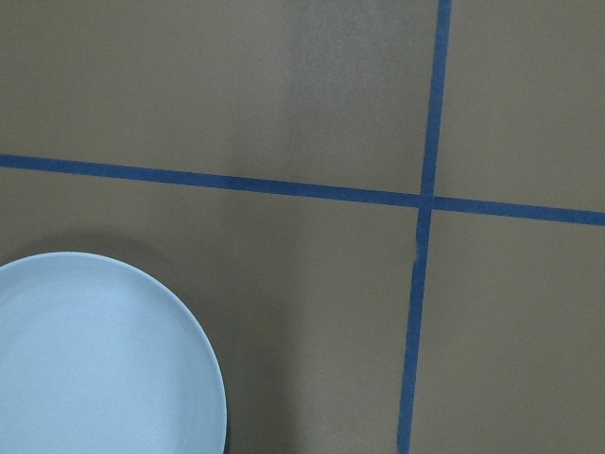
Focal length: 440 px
Compute the norm of the vector from the spot at (371,136) to the spot at (244,111). Give it in millimeters.
about 100 millimeters

what is distance between the spot at (388,116) and the spot at (104,135)
Give it in millimeters.
about 220 millimeters

Range to the spot at (244,111)? Give it in millimeters.
about 336 millimeters

Can you tell how far the spot at (111,214) is from the camera? Give it in millimeters.
about 336 millimeters

For the log: distance between the spot at (111,214) and the spot at (496,338)? Give it in millimeters.
about 305 millimeters

How far off is the spot at (330,377) from whoever took this picture? Give it in millimeters.
about 326 millimeters

What's the distance from my viewpoint to the spot at (388,116)? Give it in millimeters.
about 333 millimeters

Let me know the depth of the spot at (371,136). Give it in millimeters.
about 332 millimeters

